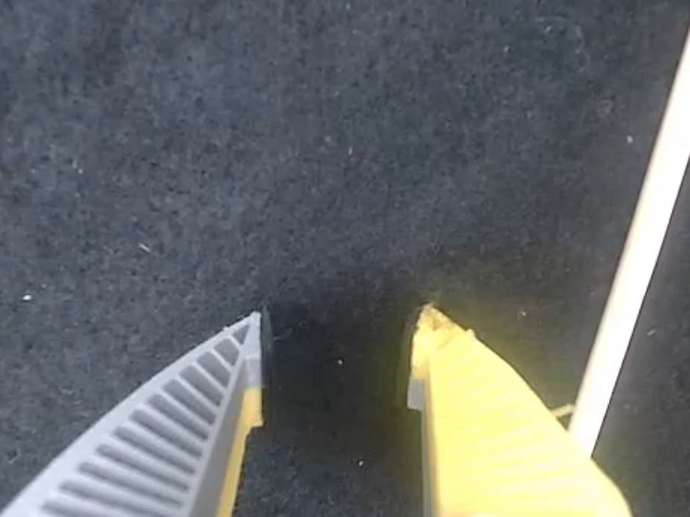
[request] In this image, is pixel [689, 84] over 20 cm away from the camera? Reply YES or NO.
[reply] NO
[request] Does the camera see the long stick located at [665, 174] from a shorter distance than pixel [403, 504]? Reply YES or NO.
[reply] YES
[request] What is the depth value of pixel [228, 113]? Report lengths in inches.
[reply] 4.5 in
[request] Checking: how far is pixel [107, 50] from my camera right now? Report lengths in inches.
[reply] 4.4 in
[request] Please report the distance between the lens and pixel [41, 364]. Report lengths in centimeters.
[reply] 12.8 cm
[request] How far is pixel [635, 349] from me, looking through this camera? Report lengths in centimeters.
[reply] 13.3 cm
